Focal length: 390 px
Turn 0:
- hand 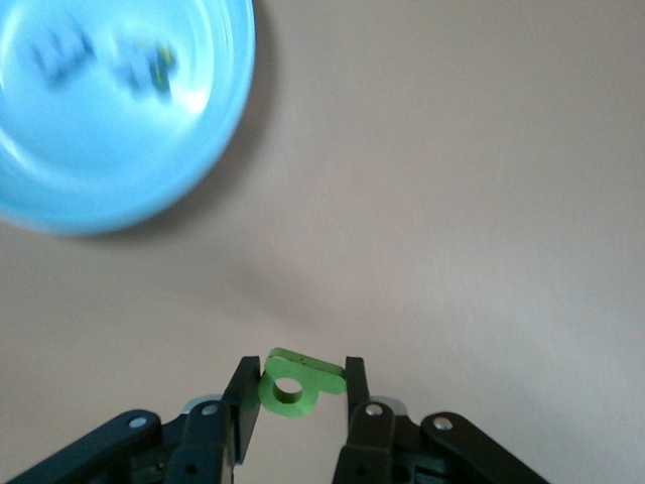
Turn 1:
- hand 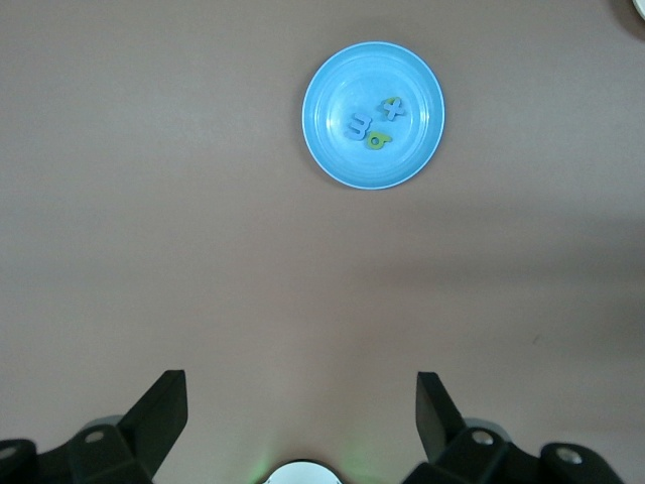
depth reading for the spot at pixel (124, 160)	0.594 meters
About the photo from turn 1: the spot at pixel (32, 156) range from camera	0.597 meters
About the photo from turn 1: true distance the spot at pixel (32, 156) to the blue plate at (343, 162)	0.478 meters
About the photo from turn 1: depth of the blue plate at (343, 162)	0.579 meters
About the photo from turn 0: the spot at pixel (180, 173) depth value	0.200 meters
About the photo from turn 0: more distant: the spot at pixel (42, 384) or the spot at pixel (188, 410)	the spot at pixel (42, 384)
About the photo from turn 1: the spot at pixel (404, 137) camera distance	0.569 meters
